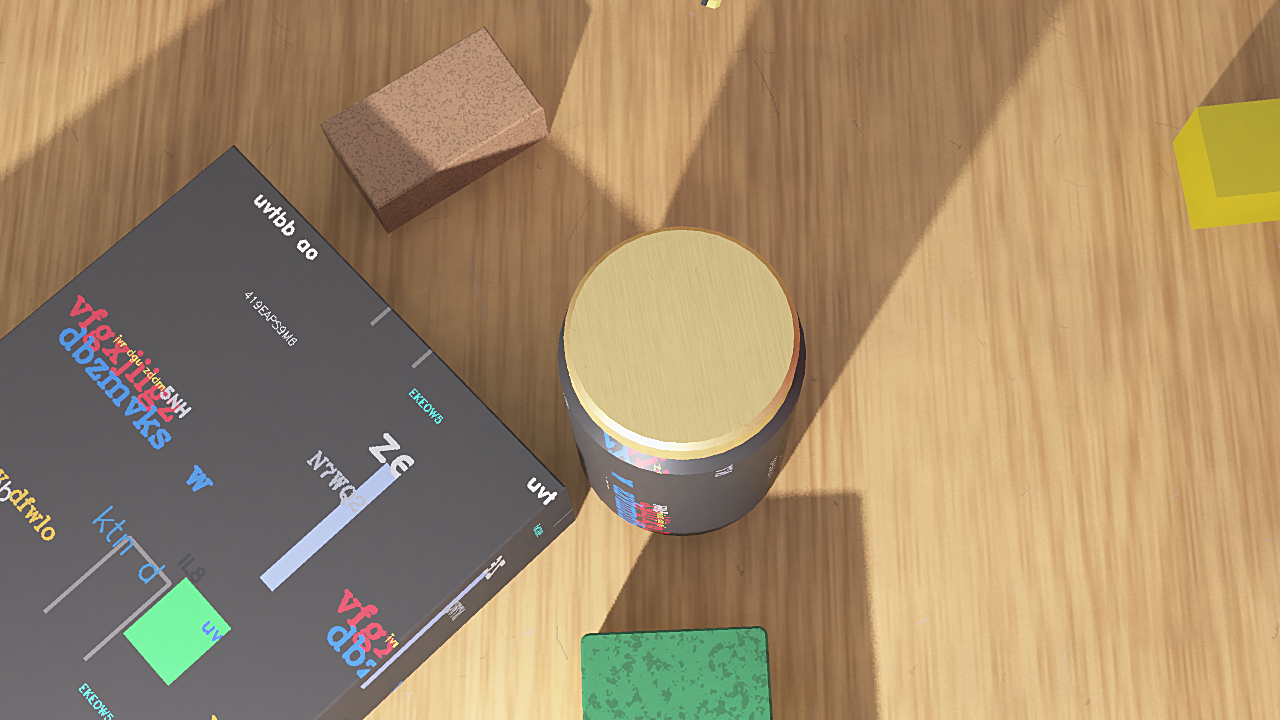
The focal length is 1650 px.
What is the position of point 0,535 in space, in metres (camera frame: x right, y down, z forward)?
(-0.221, 0.061, 0.570)

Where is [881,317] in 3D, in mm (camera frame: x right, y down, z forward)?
(95, -17, 647)

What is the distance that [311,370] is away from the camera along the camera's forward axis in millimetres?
586

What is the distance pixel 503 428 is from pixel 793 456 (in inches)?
4.71

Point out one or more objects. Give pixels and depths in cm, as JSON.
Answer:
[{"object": "box", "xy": [436, 129], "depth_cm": 64.5}]

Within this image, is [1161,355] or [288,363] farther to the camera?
[1161,355]

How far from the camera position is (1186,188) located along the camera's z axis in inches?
25.81

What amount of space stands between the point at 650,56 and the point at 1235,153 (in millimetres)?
234

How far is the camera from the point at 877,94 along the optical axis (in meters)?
0.675

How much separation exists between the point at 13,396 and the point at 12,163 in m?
0.134

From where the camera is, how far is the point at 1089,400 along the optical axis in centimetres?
63.5

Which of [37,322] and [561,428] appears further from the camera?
[561,428]

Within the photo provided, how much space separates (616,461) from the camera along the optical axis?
1.738 feet

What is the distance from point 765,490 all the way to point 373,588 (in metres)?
0.147

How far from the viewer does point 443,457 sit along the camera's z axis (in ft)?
1.887

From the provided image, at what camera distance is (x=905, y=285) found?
2.134ft

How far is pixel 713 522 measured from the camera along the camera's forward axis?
0.601 metres

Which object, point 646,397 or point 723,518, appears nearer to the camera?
point 646,397
